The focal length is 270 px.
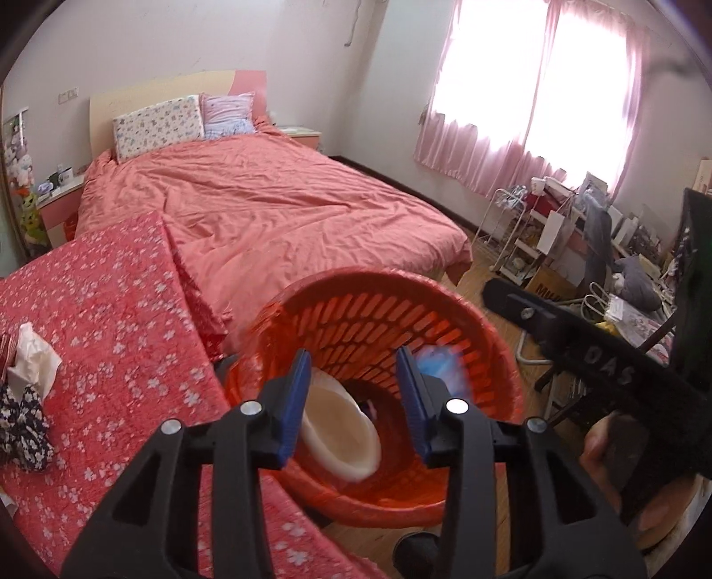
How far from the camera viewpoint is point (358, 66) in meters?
2.12

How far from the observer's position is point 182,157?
118.6cm

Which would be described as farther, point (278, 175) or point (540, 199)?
point (540, 199)

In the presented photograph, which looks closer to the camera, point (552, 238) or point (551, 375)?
point (551, 375)

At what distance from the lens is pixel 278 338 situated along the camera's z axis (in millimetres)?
248

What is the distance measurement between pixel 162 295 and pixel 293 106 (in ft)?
8.27

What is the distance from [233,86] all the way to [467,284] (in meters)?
2.19

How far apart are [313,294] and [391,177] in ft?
8.22

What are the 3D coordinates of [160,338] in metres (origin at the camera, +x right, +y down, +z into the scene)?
(-0.160, 0.039, 0.184)

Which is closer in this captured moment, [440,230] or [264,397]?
[264,397]

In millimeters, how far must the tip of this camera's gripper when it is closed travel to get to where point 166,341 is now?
162

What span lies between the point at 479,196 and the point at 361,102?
1.53 metres

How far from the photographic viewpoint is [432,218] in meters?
1.04

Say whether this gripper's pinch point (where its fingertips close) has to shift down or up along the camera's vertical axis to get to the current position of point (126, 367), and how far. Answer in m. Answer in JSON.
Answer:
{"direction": "down", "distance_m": 0.025}

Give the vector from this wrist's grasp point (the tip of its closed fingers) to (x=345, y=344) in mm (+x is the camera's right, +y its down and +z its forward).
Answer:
(-11, 39, 250)

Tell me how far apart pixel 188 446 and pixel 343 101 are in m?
3.04

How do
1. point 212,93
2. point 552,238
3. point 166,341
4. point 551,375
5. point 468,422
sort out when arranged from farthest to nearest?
1. point 212,93
2. point 552,238
3. point 551,375
4. point 166,341
5. point 468,422

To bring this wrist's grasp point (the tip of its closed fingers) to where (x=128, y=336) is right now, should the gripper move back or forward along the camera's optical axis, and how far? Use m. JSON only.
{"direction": "forward", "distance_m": 0.043}

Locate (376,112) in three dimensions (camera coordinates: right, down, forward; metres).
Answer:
(0.216, -1.752, 2.273)

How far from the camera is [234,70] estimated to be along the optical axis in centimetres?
142.1

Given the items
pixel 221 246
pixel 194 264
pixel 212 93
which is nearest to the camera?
pixel 194 264

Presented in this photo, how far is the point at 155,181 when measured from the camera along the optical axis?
36.92 inches

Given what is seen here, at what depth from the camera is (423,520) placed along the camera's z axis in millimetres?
134

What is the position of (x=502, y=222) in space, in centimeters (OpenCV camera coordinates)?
(115.4, -54.0, 187.0)

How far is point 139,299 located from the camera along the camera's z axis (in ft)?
0.67

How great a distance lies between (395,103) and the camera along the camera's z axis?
83.07 inches

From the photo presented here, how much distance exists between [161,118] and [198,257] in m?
1.45
